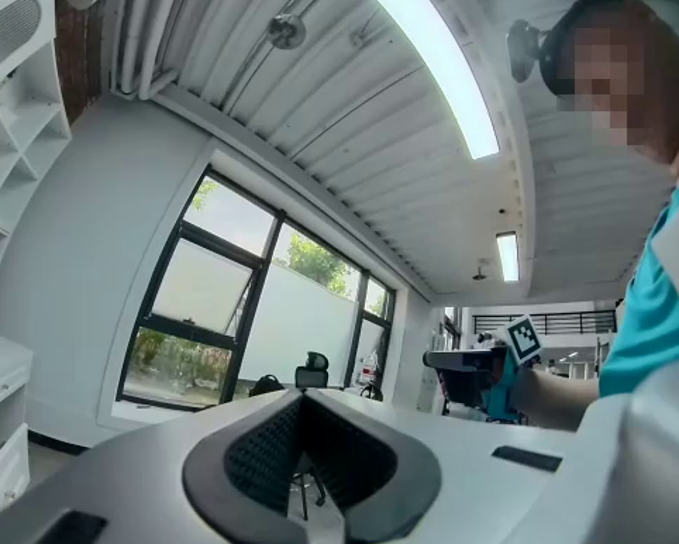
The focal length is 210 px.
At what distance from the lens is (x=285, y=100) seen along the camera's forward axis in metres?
1.44

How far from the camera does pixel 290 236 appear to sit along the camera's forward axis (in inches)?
97.24

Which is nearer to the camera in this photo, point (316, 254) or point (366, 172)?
point (366, 172)

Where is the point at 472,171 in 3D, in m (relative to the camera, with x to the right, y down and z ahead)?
(1.256, -0.937, 1.803)

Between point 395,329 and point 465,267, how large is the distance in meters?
1.60

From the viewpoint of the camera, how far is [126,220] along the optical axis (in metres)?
0.99

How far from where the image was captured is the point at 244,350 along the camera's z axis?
5.820 ft

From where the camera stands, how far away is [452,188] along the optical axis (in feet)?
6.74

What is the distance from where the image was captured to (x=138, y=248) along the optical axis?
1049 millimetres

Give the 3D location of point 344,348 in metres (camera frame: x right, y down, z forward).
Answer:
(0.088, 1.075, 2.887)

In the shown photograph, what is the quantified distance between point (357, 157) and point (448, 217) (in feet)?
4.32

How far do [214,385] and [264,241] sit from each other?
155.3 centimetres

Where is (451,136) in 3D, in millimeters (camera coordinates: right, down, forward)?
(939, -1103, 1545)

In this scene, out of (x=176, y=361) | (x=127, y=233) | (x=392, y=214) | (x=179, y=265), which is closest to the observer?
(x=127, y=233)

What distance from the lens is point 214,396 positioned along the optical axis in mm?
1571

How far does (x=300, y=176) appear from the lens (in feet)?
6.85

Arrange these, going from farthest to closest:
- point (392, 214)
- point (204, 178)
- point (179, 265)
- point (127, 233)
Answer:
point (392, 214), point (204, 178), point (179, 265), point (127, 233)

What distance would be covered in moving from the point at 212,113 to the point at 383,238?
8.523ft

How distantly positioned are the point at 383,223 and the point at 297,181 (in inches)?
50.61

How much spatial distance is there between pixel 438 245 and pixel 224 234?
9.230 ft

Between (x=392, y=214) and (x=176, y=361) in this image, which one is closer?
(x=176, y=361)

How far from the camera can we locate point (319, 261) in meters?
2.76

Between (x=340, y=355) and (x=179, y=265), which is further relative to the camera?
(x=340, y=355)
